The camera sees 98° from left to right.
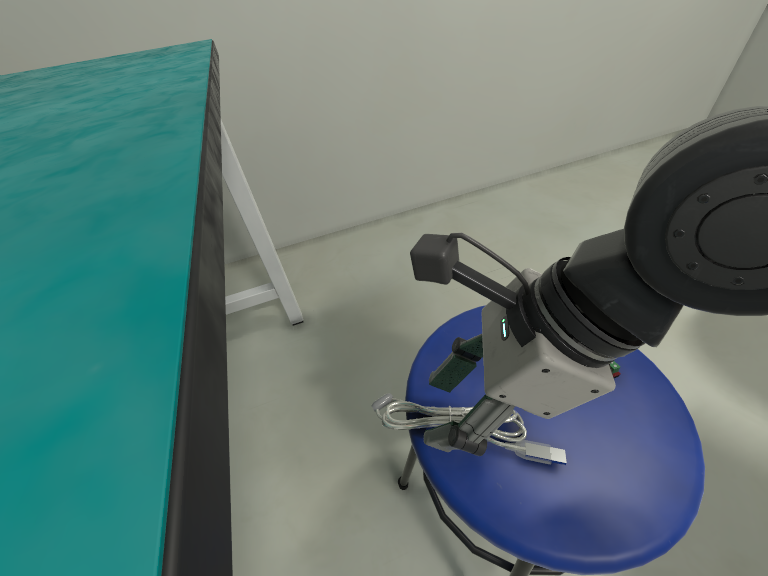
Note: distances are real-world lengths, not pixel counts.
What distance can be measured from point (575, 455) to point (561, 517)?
0.190 ft

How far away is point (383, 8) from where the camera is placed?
3.279 ft

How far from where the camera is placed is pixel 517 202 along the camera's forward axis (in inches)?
57.04

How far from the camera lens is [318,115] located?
3.682 feet

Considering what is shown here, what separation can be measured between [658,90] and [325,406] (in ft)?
6.603

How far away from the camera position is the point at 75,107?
315mm

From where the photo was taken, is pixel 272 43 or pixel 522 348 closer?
pixel 522 348

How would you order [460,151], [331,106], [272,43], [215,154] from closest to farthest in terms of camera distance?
[215,154]
[272,43]
[331,106]
[460,151]

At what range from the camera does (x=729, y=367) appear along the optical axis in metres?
0.827

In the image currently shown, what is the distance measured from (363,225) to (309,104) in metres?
0.507

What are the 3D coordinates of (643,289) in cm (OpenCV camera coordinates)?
(11.9, 0.1, 15.3)

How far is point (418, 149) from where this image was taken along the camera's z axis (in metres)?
1.327

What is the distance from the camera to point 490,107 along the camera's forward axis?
1321 millimetres

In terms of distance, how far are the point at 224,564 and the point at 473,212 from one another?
1.470 m

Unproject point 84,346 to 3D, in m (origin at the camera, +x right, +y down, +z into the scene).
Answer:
(-0.083, 0.016, 0.093)

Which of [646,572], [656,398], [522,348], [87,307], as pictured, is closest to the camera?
[87,307]

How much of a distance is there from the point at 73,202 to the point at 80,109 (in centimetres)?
22.8

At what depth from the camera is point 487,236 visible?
4.267 ft

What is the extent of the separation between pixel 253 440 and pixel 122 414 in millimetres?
860

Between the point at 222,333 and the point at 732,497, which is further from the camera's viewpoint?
the point at 732,497

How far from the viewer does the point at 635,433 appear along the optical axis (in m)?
0.328

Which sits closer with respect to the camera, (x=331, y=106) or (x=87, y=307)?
(x=87, y=307)

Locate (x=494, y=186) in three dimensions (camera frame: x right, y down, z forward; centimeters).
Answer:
(51.7, -47.5, 156.5)
